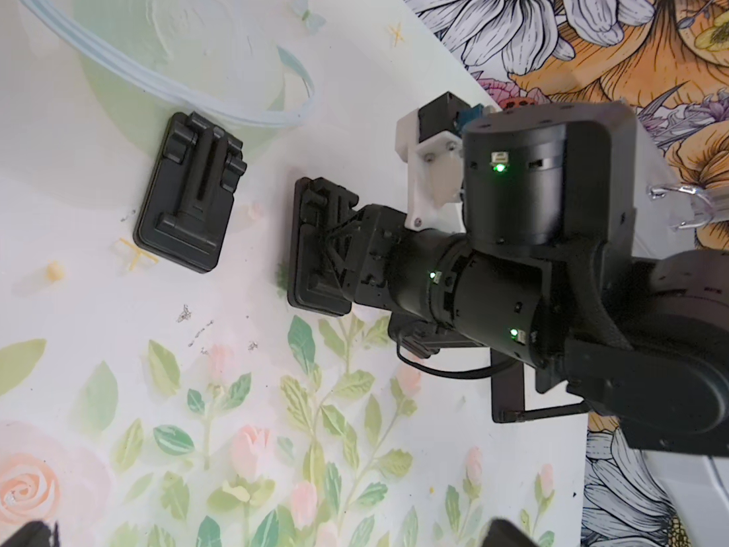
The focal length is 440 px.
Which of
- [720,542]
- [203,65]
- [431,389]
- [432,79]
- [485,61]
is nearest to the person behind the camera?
[720,542]

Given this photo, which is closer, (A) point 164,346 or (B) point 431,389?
(A) point 164,346

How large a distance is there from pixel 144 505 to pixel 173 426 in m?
0.057

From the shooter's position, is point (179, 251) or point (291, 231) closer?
point (179, 251)

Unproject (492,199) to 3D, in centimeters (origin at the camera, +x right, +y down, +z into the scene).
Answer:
(5.9, -3.3, 23.8)

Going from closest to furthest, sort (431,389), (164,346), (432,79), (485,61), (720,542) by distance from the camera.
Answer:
(720,542)
(164,346)
(431,389)
(432,79)
(485,61)

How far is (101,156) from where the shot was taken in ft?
1.017

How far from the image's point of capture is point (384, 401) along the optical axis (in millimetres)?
494

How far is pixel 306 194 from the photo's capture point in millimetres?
423

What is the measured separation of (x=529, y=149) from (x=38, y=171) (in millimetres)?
306

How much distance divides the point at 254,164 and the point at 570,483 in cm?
68.2

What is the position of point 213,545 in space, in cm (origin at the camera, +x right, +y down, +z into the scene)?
(-12.3, 20.7, 33.5)

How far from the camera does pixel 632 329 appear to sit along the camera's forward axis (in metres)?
0.222

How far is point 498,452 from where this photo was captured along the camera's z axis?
0.636m

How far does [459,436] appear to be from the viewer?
1.901ft

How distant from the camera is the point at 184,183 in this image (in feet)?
1.107

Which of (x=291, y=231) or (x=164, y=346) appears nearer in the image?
(x=164, y=346)

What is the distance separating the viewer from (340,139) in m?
0.495

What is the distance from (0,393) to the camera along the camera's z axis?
0.245 m

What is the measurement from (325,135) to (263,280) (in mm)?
170

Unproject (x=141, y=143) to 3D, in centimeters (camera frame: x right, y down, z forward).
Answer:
(-18.0, -9.9, 33.4)

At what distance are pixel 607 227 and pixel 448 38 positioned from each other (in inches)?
20.57

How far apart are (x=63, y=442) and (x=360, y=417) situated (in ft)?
0.931
